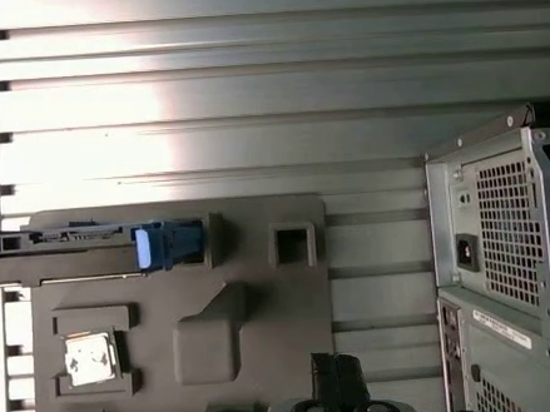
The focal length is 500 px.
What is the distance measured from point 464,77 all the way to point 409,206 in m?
0.110

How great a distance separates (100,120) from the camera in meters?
0.381

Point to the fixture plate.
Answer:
(229, 296)

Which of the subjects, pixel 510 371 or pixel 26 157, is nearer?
pixel 510 371

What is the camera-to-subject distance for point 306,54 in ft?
1.236

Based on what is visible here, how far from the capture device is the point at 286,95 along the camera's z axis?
1.235 feet

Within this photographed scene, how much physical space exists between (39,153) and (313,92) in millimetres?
213

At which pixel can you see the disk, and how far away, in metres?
(67, 244), 0.223 metres

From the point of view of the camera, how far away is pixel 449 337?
341mm

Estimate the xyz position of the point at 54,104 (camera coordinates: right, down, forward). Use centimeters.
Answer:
(-16.7, -7.7, 38.3)

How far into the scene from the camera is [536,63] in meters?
0.371

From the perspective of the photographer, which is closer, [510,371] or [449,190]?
[510,371]

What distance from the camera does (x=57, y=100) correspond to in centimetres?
38.2

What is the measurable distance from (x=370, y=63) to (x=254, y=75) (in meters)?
0.089

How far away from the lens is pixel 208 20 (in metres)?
0.380

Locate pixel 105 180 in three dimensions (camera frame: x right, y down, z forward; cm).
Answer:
(-12.7, -1.9, 38.0)

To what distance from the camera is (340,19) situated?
14.83 inches

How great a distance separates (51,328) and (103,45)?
212 millimetres

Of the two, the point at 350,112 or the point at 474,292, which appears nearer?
the point at 474,292
